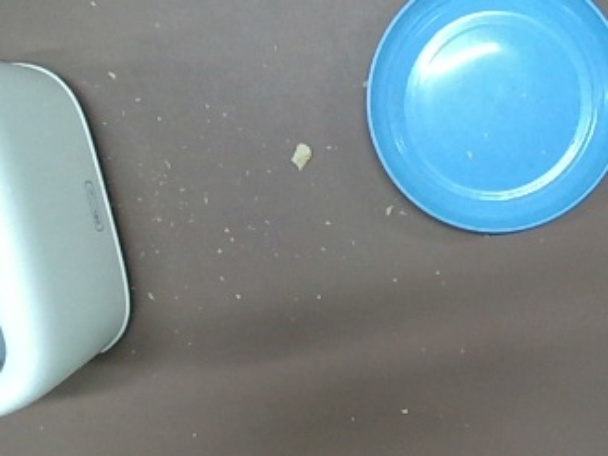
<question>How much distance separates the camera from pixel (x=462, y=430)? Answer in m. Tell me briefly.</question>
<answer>Its depth is about 0.587 m.</answer>
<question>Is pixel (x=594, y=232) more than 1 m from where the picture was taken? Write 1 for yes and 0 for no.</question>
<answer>0</answer>
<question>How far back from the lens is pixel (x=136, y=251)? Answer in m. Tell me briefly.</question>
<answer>About 0.590 m.</answer>
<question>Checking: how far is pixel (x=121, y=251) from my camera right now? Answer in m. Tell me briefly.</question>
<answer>Maybe 0.590 m.</answer>
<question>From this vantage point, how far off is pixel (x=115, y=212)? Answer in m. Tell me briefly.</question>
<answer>Estimated at 0.586 m.</answer>
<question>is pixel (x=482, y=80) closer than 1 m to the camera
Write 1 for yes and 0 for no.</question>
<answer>1</answer>
